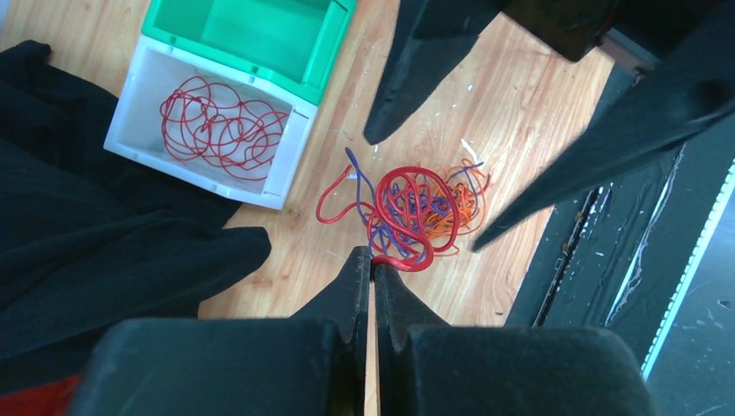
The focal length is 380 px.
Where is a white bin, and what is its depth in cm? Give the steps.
Location: (164, 65)
Edge pixels: (121, 93), (299, 158)
Apparent span = √((299 - 121)² + (158 - 93)²) = 189 px
Physical span ≈ 18.5 cm
Distance from the camera = focal length · physical span / apparent span = 380 · 18.5 / 189 = 37.2 cm
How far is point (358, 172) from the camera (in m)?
0.435
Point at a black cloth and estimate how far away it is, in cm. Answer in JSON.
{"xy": [118, 249], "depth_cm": 23.2}
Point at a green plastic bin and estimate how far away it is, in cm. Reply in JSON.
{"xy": [274, 38], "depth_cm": 43.4}
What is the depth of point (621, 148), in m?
0.094
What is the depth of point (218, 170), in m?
0.440
